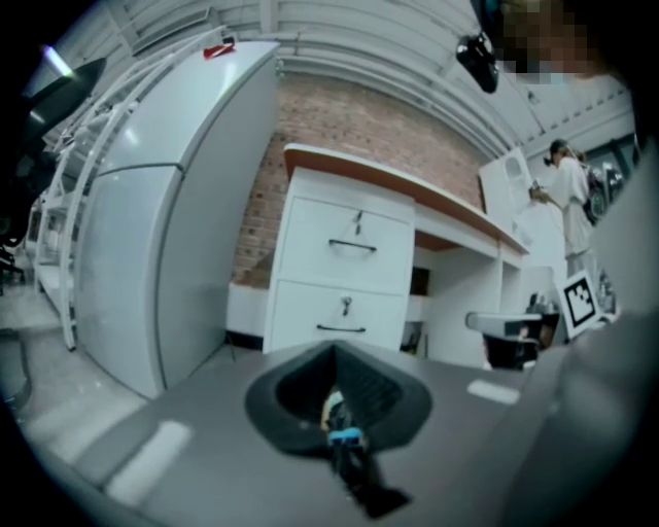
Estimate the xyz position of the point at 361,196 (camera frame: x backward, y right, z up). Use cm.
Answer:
(-35.4, 7.6, 16.5)

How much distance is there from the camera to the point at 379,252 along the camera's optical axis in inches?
13.98

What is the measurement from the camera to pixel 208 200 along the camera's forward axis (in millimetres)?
428

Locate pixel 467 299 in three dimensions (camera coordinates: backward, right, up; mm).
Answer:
(-592, 660, -169)

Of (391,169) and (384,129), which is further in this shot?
(384,129)

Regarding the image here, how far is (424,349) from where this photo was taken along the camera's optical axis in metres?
0.770

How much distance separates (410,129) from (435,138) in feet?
1.070

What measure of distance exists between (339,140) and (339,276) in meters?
1.125

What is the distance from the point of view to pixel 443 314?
2.342 feet

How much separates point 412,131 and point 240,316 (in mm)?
2031

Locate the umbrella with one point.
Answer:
(341, 431)

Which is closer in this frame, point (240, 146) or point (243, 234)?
point (240, 146)

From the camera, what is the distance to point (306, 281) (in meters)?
0.326

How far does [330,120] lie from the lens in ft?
3.153

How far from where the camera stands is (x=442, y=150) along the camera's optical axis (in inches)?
45.69

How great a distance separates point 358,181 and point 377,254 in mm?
187

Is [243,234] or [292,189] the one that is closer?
[292,189]

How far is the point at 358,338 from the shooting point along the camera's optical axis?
0.336 m
